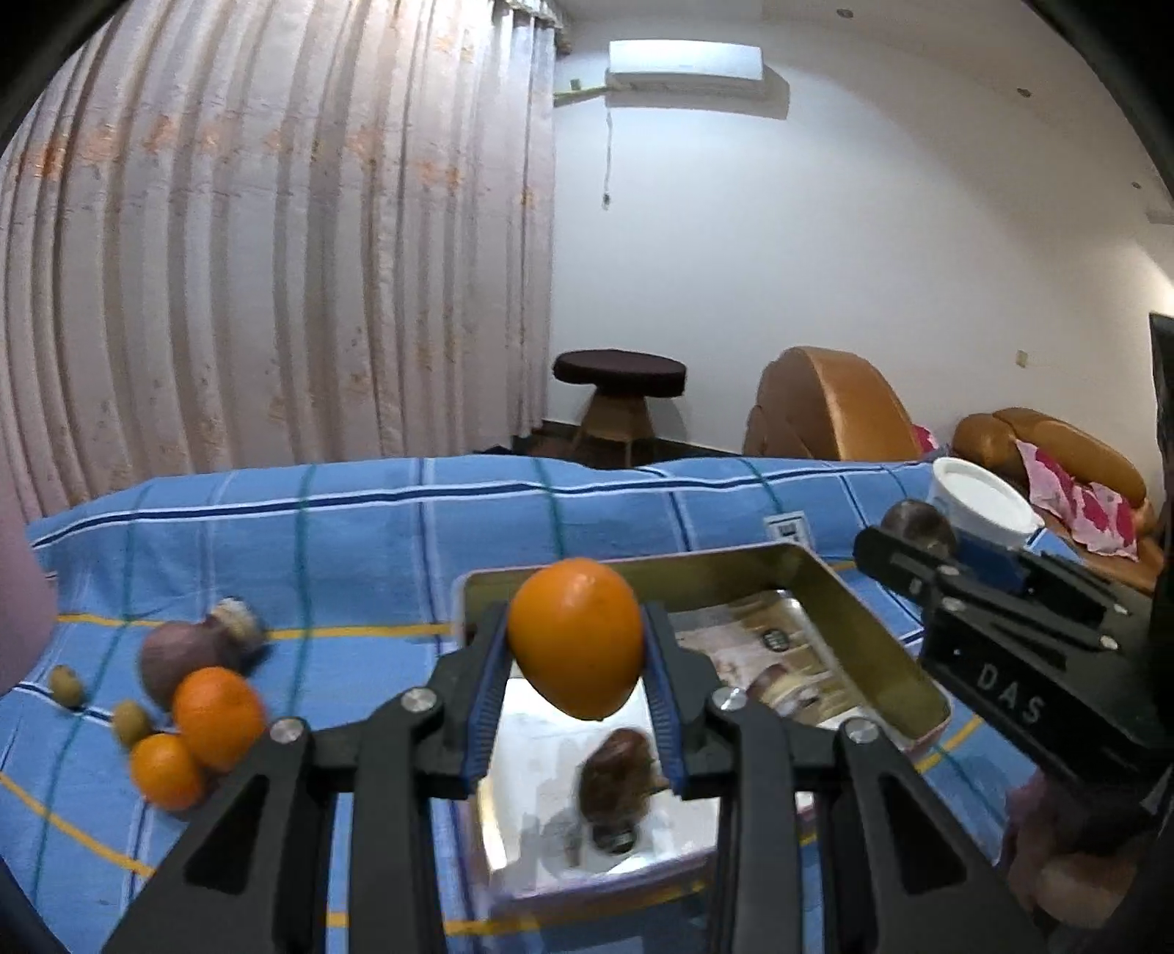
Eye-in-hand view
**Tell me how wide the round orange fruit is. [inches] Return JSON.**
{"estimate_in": 1.2}

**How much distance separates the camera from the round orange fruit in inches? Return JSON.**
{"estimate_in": 3.8}

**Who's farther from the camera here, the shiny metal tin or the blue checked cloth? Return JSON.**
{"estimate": "blue checked cloth"}

